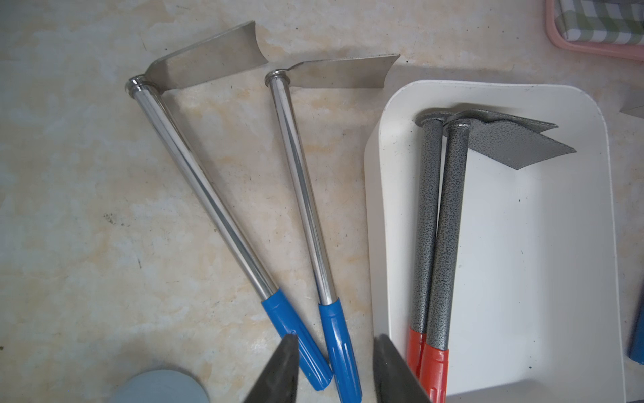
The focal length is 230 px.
Operator: What is the distance between the camera and the spot at (259, 52), in cm? Digits only.
Robot: 24.1
Operator: What is the distance between the camera and the spot at (508, 385), in cm? Digits only.
Robot: 28.8
Operator: What is the distance between the camera and the spot at (197, 83), in cm? Digits only.
Robot: 24.8
Operator: What is the distance between the camera and the spot at (465, 383), in cm? Digits only.
Robot: 28.1
Operator: What is the distance between the camera and the spot at (118, 252), in cm? Digits only.
Robot: 23.5
Operator: What is the distance between the camera and the spot at (308, 250), in cm? Digits only.
Robot: 24.8
Operator: I need the actual distance from the spot at (197, 83) to the spot at (259, 52), not the on-screen one. Give it in cm. Digits only.
Robot: 7.6
